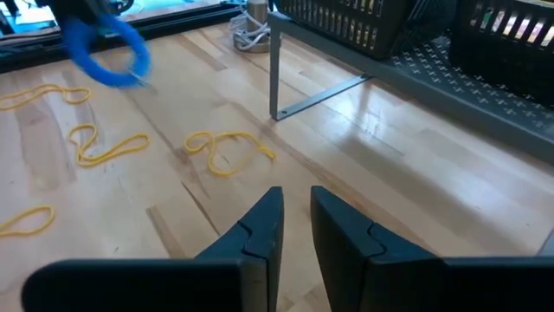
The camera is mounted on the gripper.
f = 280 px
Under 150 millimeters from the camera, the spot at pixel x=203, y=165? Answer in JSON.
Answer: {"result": false}
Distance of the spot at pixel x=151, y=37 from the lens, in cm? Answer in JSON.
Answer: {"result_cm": 57.7}
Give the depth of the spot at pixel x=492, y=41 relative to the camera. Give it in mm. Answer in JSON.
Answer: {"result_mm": 182}
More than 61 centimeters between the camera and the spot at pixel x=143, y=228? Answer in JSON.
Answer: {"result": false}
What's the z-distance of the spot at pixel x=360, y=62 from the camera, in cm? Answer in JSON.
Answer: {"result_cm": 22.9}
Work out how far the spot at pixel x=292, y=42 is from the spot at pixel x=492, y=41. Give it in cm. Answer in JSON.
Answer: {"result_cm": 43.9}
